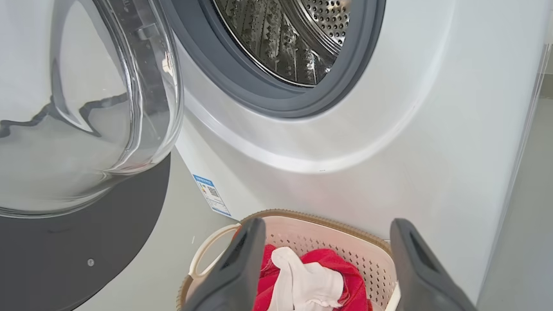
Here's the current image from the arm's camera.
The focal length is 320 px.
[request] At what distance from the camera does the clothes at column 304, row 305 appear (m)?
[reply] 0.406 m.
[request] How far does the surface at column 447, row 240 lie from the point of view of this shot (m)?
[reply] 0.371 m.
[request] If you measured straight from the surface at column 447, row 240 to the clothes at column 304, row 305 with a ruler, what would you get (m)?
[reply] 0.209 m.
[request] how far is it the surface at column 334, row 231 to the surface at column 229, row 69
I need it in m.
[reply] 0.301 m.
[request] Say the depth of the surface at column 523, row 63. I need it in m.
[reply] 0.233 m.
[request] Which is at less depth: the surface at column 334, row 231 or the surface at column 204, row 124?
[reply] The surface at column 334, row 231.
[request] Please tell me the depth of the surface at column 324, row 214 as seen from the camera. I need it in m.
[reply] 0.507 m.
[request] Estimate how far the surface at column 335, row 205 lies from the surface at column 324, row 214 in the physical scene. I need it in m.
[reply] 0.040 m.
